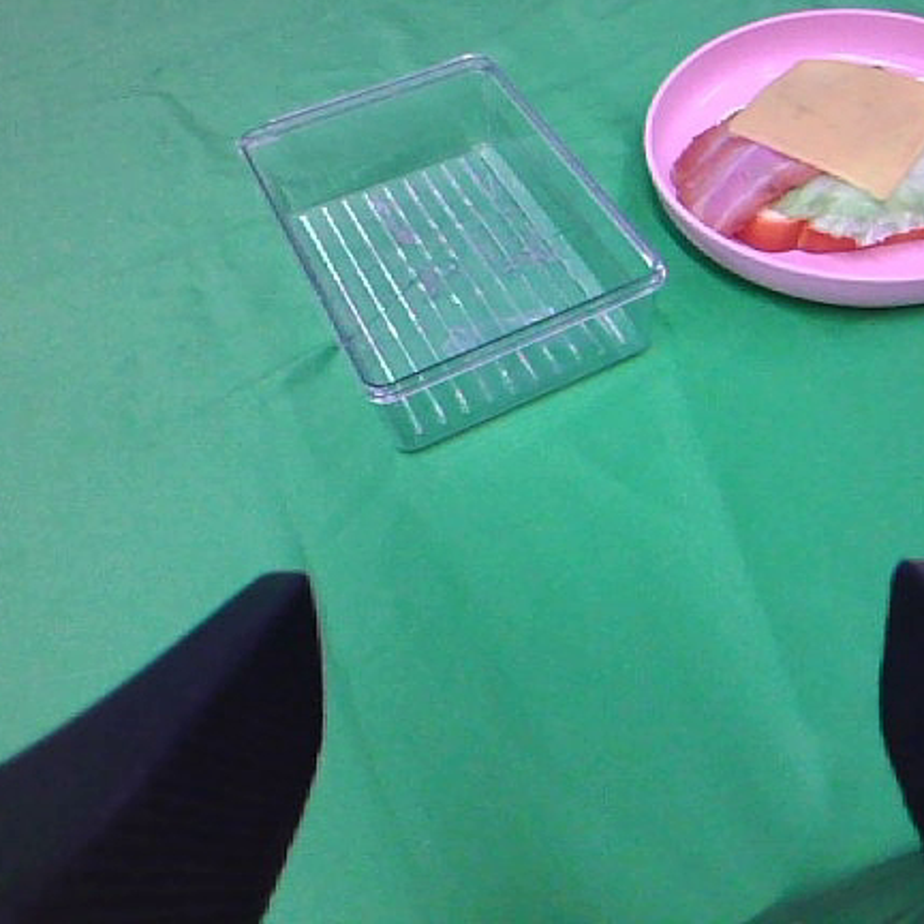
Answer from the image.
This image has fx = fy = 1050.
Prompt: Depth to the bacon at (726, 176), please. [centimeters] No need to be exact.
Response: ~50cm

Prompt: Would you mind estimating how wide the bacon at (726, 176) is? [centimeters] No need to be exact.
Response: ~5cm

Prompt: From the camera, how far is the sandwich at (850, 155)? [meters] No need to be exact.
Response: ~0.50m

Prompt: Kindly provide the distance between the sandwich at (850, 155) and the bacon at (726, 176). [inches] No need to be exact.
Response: ~2in

